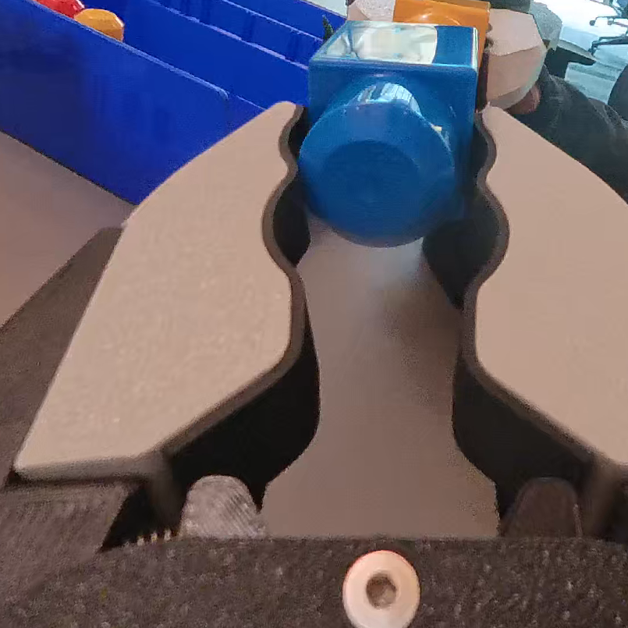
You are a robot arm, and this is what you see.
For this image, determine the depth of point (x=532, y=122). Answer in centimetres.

approx. 34.3 cm

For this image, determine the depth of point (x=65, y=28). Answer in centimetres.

approx. 33.4 cm

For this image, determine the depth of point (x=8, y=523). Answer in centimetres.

approx. 6.7 cm

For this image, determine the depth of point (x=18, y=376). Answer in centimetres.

approx. 7.8 cm

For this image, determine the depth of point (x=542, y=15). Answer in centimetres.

approx. 25.7 cm

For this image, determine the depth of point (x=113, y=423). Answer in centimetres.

approx. 7.3 cm

